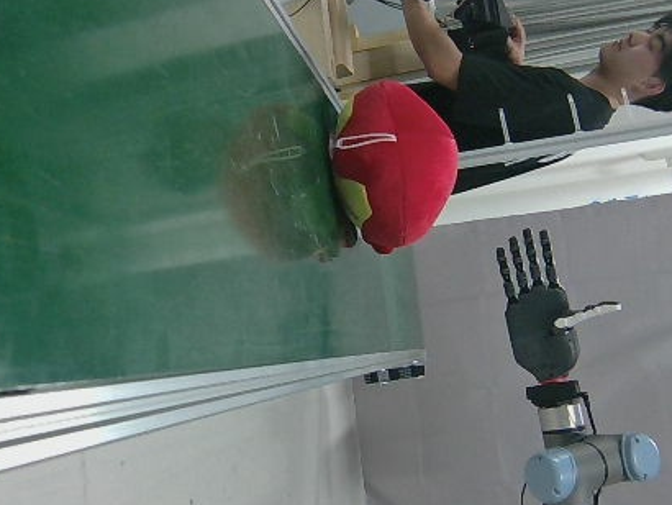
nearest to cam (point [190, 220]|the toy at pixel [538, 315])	Point [190, 220].
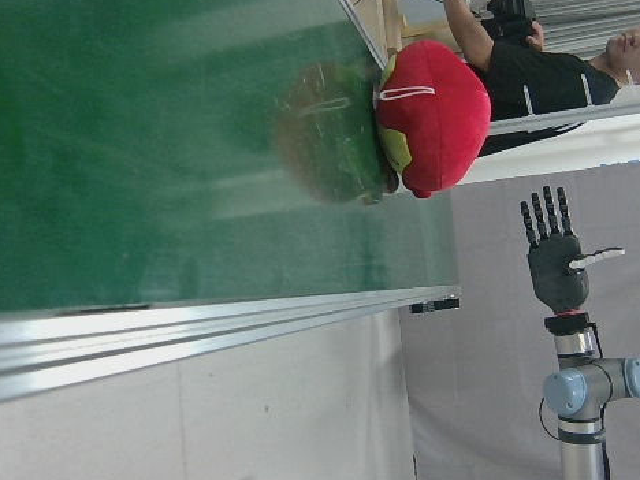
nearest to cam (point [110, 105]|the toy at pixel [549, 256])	Point [110, 105].
